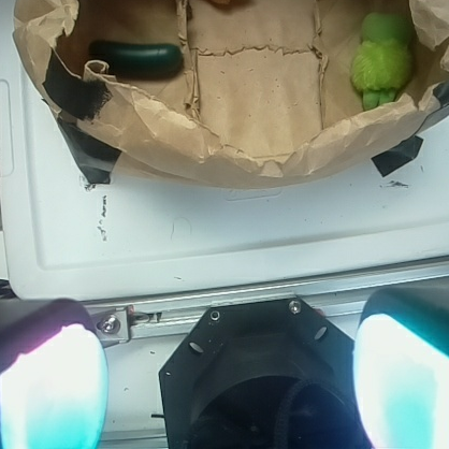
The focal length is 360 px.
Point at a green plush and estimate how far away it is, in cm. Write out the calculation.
Pixel: (382, 62)
Edges: (353, 61), (411, 61)
Size in the image = 411 − 353 = 58 px
Physical size ≈ 4.2 cm
Distance from the camera = focal length × physical size ÷ size in the image = 360 × 4.2 ÷ 58 = 26.1 cm
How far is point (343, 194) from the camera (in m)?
0.287
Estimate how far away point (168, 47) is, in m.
0.282
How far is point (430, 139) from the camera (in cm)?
28.8
